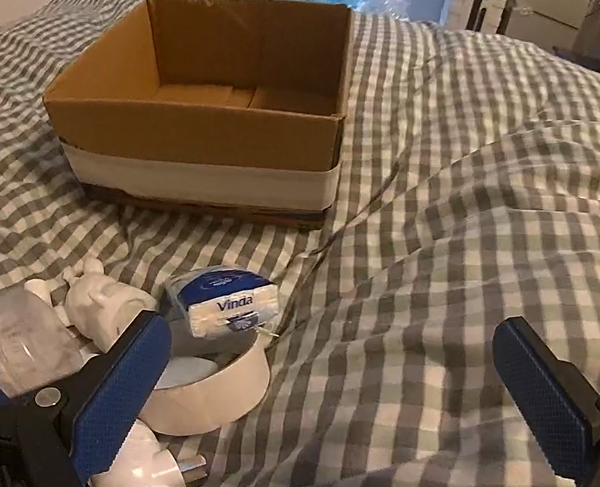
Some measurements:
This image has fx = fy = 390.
From this vantage point, how far off is point (370, 50)? 44.6 cm
What's the distance from my viewpoint to point (39, 39)? 39.1 cm
What distance separates point (433, 316) from the camera? 17.8 cm
Which is nearest the camera out of point (502, 454) and point (199, 314)? point (502, 454)
how far away is point (339, 247) from the camera in this shot 28.2 cm
What is the distance between the camera and point (516, 398)? 8.5 cm
